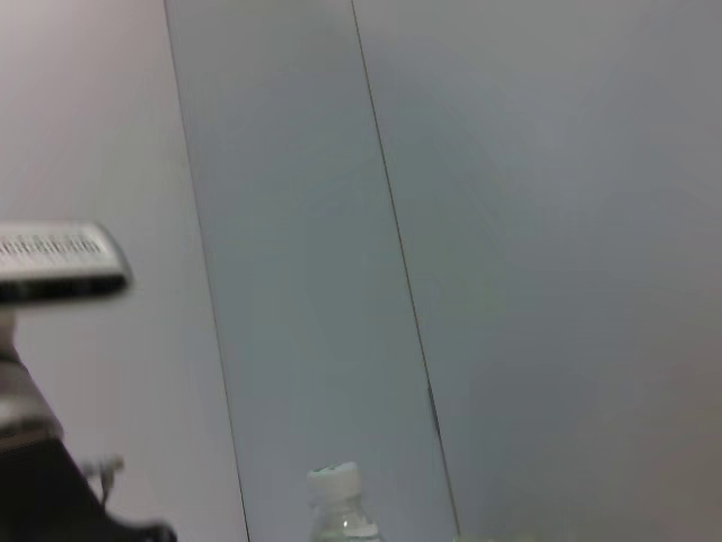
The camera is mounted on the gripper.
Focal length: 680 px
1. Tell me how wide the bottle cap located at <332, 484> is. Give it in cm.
I'd say 2 cm.
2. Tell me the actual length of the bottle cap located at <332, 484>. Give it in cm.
3 cm, roughly.
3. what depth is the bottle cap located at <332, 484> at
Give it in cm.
It's about 41 cm away.
